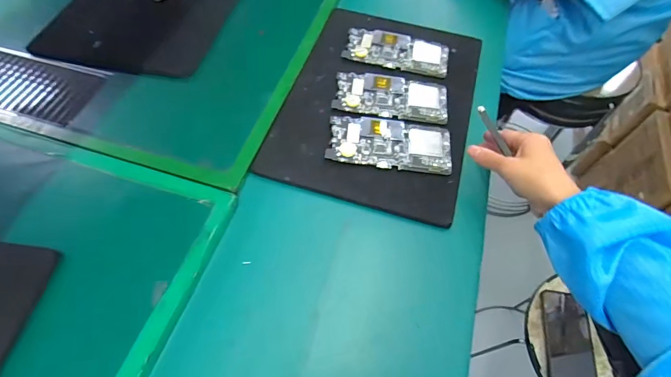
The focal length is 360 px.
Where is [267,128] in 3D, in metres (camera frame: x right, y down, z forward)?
(-0.089, -0.078, 0.471)

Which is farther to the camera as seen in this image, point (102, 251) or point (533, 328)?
point (533, 328)

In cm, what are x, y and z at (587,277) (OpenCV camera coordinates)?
(22.0, 7.7, 31.6)

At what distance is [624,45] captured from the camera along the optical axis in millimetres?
680

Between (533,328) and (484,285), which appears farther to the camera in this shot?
(484,285)

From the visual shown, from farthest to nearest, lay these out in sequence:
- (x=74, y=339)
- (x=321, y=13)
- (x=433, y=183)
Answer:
1. (x=321, y=13)
2. (x=433, y=183)
3. (x=74, y=339)

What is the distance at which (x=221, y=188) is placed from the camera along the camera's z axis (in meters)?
0.421

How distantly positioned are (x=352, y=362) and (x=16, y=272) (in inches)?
13.52

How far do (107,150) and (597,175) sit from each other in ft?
4.364

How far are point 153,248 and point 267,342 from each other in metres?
0.154

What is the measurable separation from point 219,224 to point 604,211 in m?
0.373

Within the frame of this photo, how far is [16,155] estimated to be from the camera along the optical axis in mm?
422

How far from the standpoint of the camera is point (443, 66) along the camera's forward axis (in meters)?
0.540

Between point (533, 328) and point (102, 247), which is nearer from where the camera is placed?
point (102, 247)

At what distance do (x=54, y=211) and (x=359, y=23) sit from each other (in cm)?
49.7

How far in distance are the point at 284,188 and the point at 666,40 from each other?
1332 millimetres

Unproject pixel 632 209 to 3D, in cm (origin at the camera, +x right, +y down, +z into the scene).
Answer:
(25.6, 1.8, 31.2)

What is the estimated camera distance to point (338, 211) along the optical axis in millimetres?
428

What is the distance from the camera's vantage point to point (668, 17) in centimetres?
63.9

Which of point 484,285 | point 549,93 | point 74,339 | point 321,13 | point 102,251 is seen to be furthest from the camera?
point 484,285

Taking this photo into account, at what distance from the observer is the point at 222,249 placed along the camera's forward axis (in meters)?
0.391

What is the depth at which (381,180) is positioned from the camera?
44.1 centimetres

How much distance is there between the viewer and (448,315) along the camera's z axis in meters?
0.375
